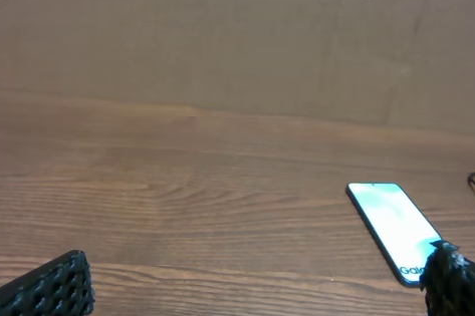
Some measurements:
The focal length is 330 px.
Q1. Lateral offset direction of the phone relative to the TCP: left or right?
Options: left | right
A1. right

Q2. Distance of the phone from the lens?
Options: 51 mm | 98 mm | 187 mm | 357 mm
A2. 357 mm

